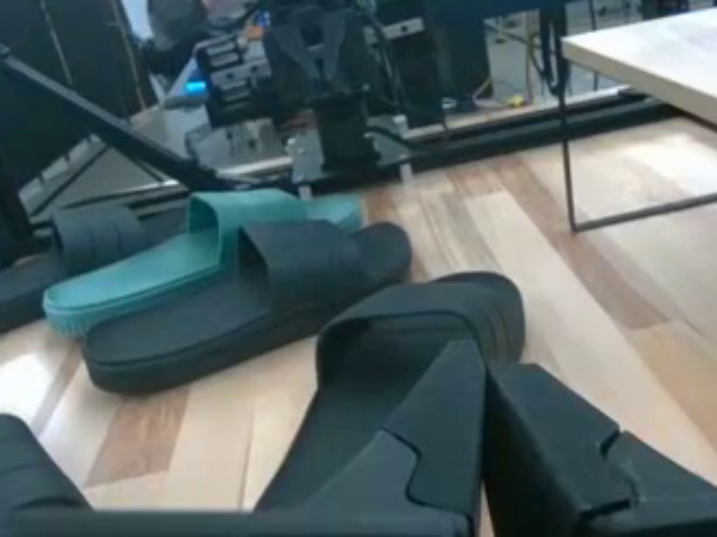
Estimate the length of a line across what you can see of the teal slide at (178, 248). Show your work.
Physical size ≈ 20.9 cm
Edge pixels: (44, 299), (301, 202)
Size in the image = √((301 - 44)² + (299 - 202)²) = 275 px
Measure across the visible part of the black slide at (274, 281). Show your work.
Physical size ≈ 23.5 cm
Edge pixels: (85, 356), (404, 231)
Size in the image = √((404 - 85)² + (356 - 231)²) = 343 px
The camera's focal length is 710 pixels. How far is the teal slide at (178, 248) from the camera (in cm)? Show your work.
Depth = focal length × physical size / size in the image = 710 × 20.9 / 275 = 54.0 cm
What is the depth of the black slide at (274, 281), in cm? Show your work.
Depth = focal length × physical size / size in the image = 710 × 23.5 / 343 = 48.6 cm
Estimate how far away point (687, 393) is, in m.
0.36
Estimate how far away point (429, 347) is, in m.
0.34
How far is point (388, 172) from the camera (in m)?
0.75
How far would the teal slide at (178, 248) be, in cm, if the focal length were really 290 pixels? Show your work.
Depth = focal length × physical size / size in the image = 290 × 20.9 / 275 = 22.0 cm
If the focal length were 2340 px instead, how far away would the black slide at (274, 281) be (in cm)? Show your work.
Depth = focal length × physical size / size in the image = 2340 × 23.5 / 343 = 160.3 cm
